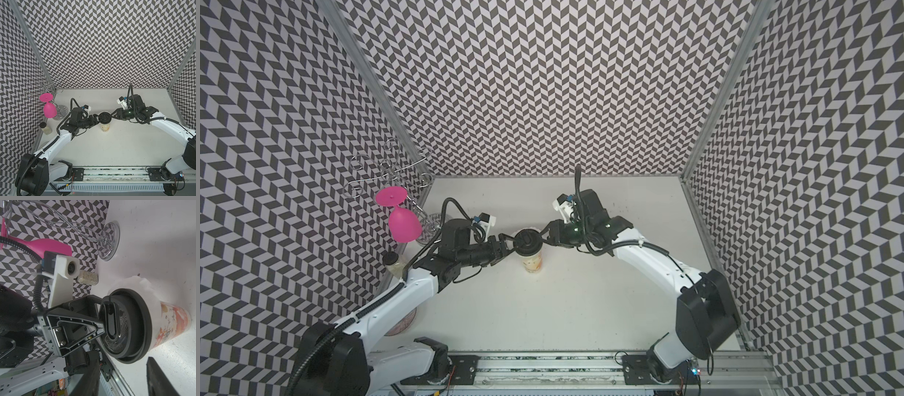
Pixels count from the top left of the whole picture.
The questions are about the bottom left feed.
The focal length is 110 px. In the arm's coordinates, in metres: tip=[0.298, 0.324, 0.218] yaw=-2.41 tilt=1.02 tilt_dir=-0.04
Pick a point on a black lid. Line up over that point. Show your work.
Black lid: pixel (129, 326)
Where the gripper would land: (113, 362)
Error right in the image ≈ 0.003 m
Error up in the image ≈ 0.028 m
Image right, in the arm's axes = (cos(yaw), sin(yaw)) = (cos(-2.41), sin(-2.41)) = (-0.744, -0.668)
Image up, in the arm's axes = (-sin(yaw), cos(yaw)) = (0.668, -0.744)
Move = error right × image right + error up × image up = 0.003 × (-0.744, -0.668) + 0.028 × (0.668, -0.744) = (0.016, -0.023) m
Target = tip + move = (0.298, 0.324) + (0.016, -0.023) = (0.314, 0.301) m
Length of the move = √(0.016² + (-0.023)²) = 0.028 m
Already lined up (within 0.02 m)? 0.028 ≥ 0.02, so no
